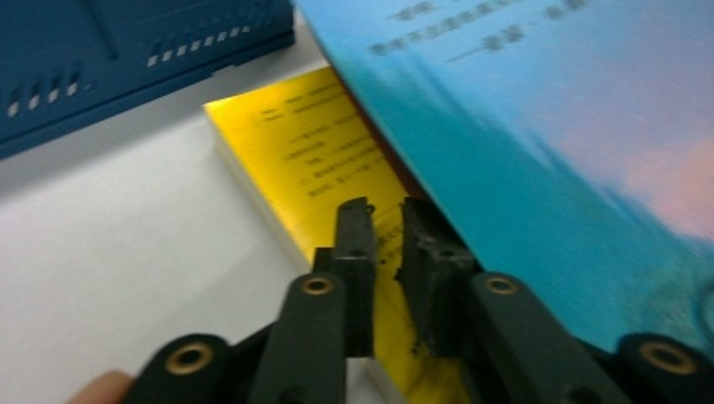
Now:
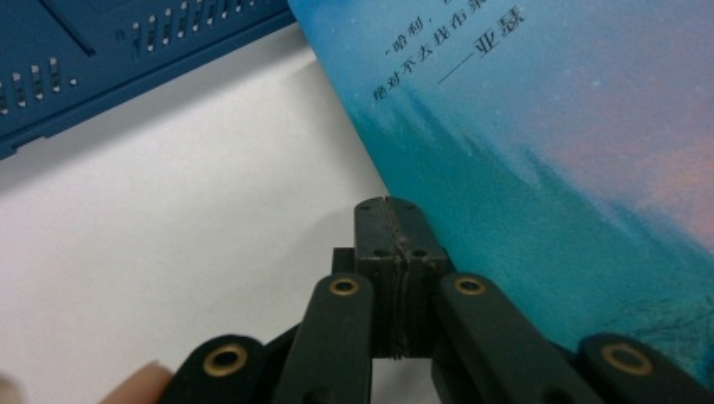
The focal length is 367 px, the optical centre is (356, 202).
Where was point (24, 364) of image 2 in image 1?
out of view
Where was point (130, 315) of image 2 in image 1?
out of view
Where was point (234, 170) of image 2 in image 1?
[36, 291]
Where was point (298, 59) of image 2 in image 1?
[132, 151]
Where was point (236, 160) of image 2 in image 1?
[40, 278]
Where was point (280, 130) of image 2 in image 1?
[102, 236]
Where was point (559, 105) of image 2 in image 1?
moved
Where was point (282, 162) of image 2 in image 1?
[100, 276]
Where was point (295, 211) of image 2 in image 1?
[112, 336]
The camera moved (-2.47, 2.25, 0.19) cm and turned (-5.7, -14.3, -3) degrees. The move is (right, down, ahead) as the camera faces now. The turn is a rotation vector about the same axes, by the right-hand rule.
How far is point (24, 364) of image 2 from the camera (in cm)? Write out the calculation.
Same point in image 1: out of view, so can't triangulate
Depth by eye ≈ 10.8 cm
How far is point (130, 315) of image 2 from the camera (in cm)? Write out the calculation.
Same point in image 1: out of view, so can't triangulate
Depth by eye ≈ 11.2 cm
